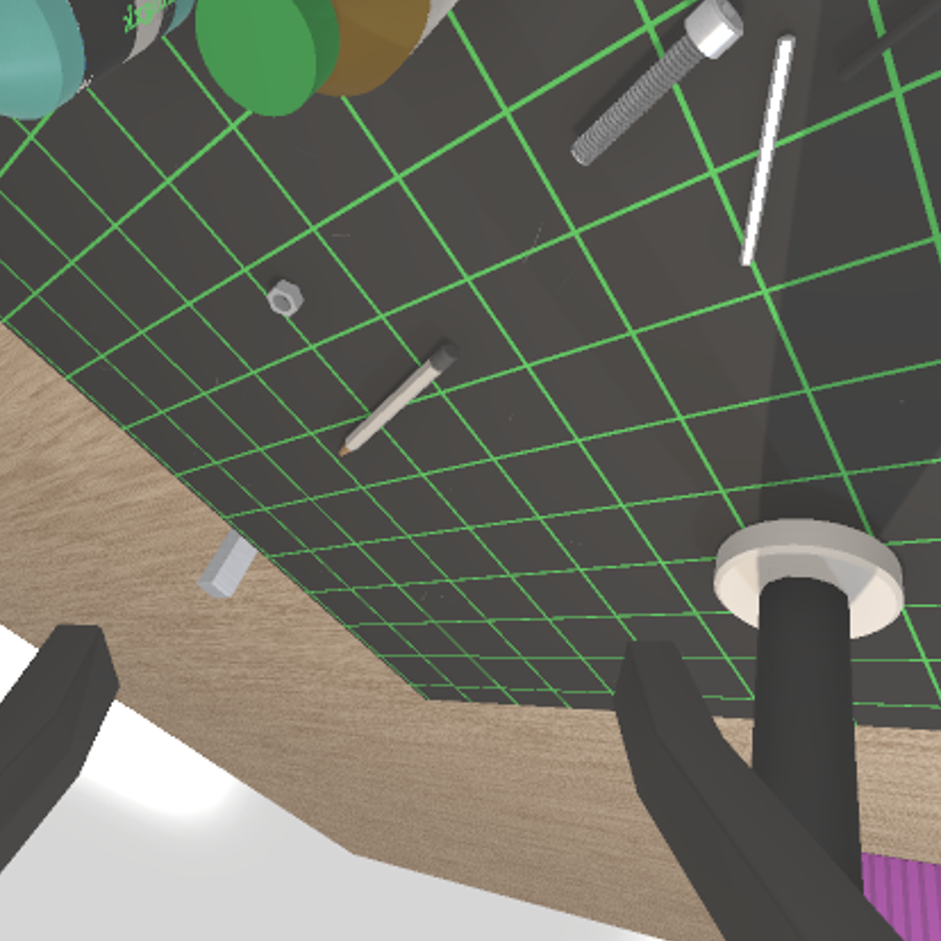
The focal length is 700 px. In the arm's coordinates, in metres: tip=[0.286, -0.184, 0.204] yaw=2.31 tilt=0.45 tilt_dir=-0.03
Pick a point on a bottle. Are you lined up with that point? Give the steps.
Bottle: at (332, 1)
Going straight down, the gripper lands at: (579, 153)
Offset right in the image: about -0.051 m
Offset up in the image: about 0.072 m
Image right, in the arm's axes = (cos(yaw), sin(yaw)) = (cos(2.31), sin(2.31)) = (-0.674, 0.739)
Image up, in the arm's axes = (-sin(yaw), cos(yaw)) = (-0.739, -0.674)
Move = offset right * image right + offset up * image up = -0.051 * (-0.674, 0.739) + 0.072 * (-0.739, -0.674) = (-0.019, -0.086) m
New position = tip + move = (0.286, -0.184) + (-0.019, -0.086) = (0.267, -0.270) m
Distance to move = sqrt((-0.019)^2 + (-0.086)^2) = 0.088 m
Lined up (within 0.02 m)? 0.088 >= 0.02, so no
